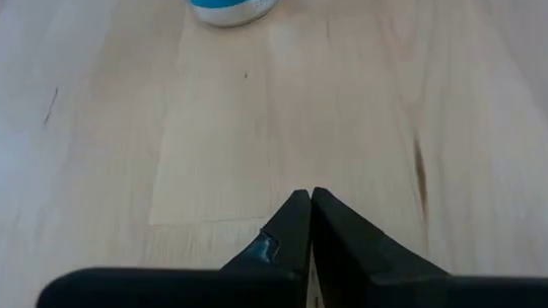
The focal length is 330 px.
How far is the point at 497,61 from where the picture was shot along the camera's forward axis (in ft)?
0.461

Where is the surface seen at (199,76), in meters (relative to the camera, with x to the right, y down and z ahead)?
(-0.039, -0.040, 0.170)

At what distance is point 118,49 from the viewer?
0.629 ft

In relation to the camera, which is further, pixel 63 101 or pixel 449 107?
pixel 63 101

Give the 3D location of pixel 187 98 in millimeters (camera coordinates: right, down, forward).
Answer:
(-44, -28, 164)

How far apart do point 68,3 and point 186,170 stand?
0.579 ft

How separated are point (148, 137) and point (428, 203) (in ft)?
0.407

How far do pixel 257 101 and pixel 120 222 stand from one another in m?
0.079

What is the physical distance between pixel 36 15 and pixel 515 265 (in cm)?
30.1

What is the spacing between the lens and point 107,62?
187 mm

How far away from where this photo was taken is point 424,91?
0.141 meters

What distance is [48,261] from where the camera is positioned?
0.421ft

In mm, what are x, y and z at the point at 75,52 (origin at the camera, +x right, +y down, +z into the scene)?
(-121, -62, 197)

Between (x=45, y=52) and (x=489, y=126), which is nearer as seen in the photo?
(x=489, y=126)

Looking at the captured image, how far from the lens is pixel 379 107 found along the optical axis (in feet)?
0.464

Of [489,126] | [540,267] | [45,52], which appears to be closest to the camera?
[540,267]

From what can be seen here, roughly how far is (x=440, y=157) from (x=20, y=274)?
170mm

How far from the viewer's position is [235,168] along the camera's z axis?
13.8cm

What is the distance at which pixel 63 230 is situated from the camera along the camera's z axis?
136mm

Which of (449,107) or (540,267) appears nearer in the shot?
(540,267)

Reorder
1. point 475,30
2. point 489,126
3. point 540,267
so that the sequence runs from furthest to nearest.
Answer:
point 475,30
point 489,126
point 540,267

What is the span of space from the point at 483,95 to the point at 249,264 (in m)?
0.125

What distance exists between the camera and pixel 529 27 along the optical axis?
0.145 meters
